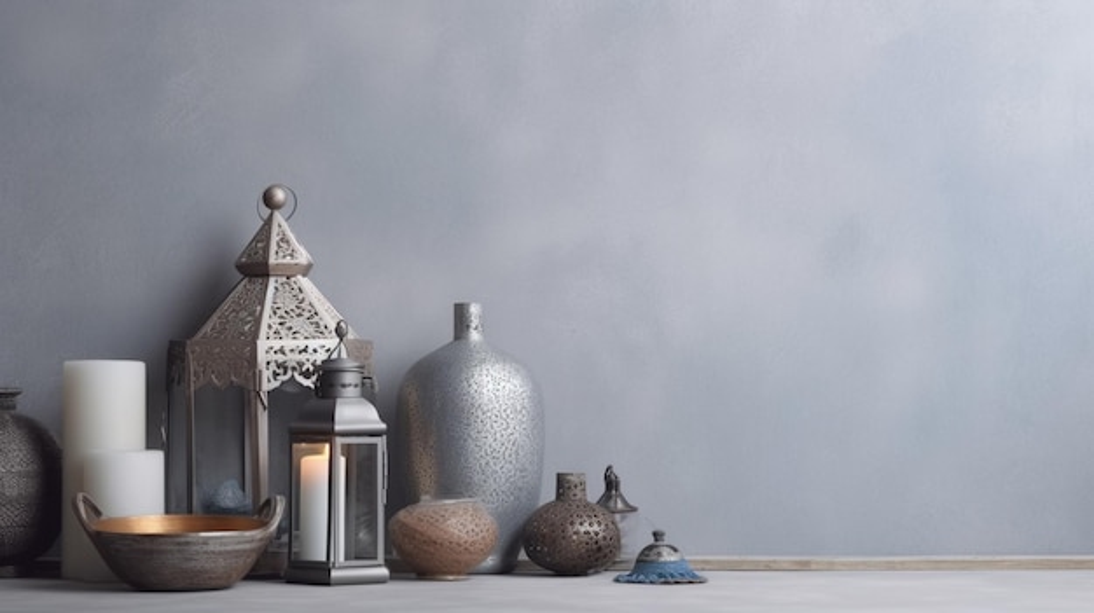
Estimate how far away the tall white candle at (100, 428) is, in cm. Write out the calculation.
Endpoints: (103, 359), (103, 581)
Real size ≈ 21.4 cm
Size in pixels = 581 - 359 = 222 px
Focal length ≈ 2430 px
Distance = focal length × real size / size in pixels = 2430 × 21.4 / 222 = 234.2 cm
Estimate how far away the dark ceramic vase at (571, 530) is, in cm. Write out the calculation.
Endpoints: (571, 472), (571, 576)
Real size ≈ 9.9 cm
Size in pixels = 576 - 472 = 104 px
Distance = focal length × real size / size in pixels = 2430 × 9.9 / 104 = 231.3 cm
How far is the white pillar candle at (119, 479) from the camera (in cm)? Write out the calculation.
Endpoints: (82, 483), (165, 483)
Real size ≈ 7.8 cm
Size in pixels = 165 - 82 = 83 px
Distance = focal length × real size / size in pixels = 2430 × 7.8 / 83 = 228.4 cm
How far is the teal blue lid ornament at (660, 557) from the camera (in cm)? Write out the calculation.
Endpoints: (613, 579), (707, 579)
Real size ≈ 8.8 cm
Size in pixels = 707 - 613 = 94 px
Distance = focal length × real size / size in pixels = 2430 × 8.8 / 94 = 227.5 cm
